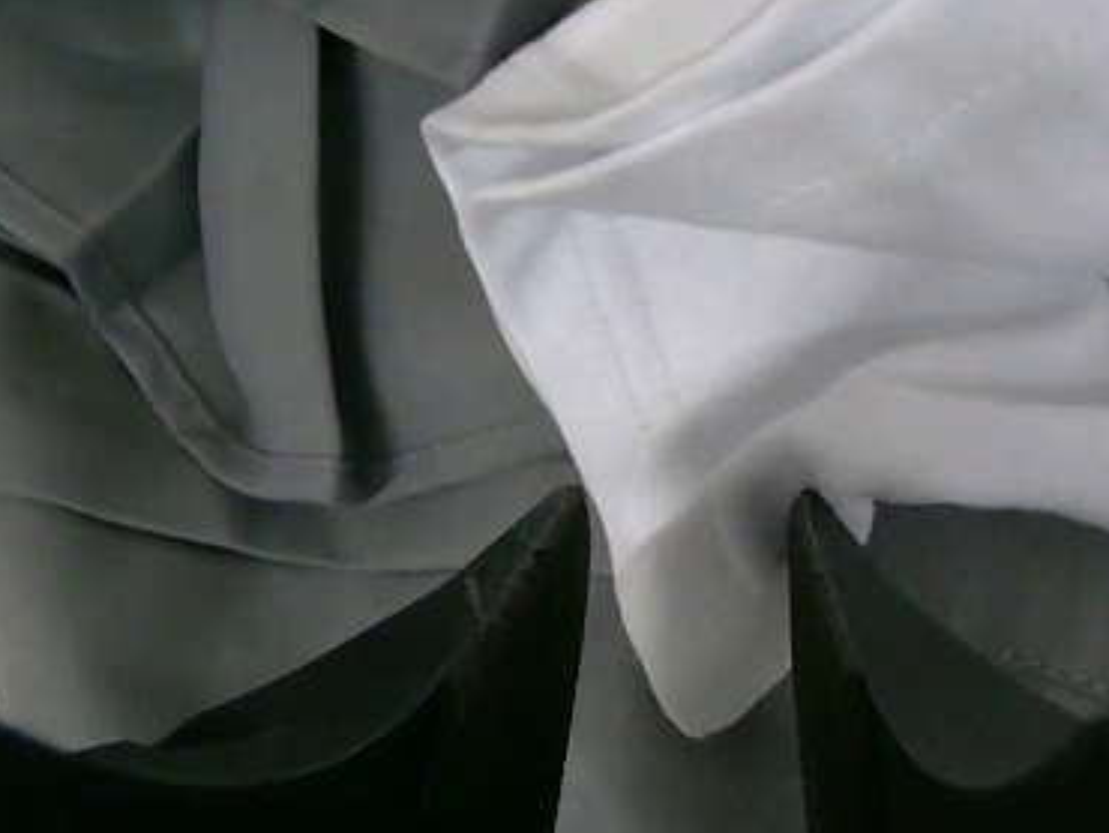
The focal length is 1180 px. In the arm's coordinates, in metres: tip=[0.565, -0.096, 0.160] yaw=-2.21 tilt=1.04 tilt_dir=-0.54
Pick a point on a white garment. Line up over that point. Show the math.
White garment: at (987, 181)
Going straight down, the gripper lands at: (697, 521)
Error right in the image ~ 0.038 m
Error up in the image ~ 0.037 m
Image right, in the arm's axes = (cos(yaw), sin(yaw)) = (cos(-2.21), sin(-2.21)) = (-0.597, -0.803)
Image up, in the arm's axes = (-sin(yaw), cos(yaw)) = (0.803, -0.597)
Move = error right * image right + error up * image up = 0.038 * (-0.597, -0.803) + 0.037 * (0.803, -0.597) = (0.007, -0.053) m
Goal = tip + move = (0.565, -0.096) + (0.007, -0.053) = (0.572, -0.149) m
Distance to move = sqrt(0.007**2 + (-0.053)**2) = 0.053 m
Already lined up (within 0.02 m)? 0.053 >= 0.02, so no
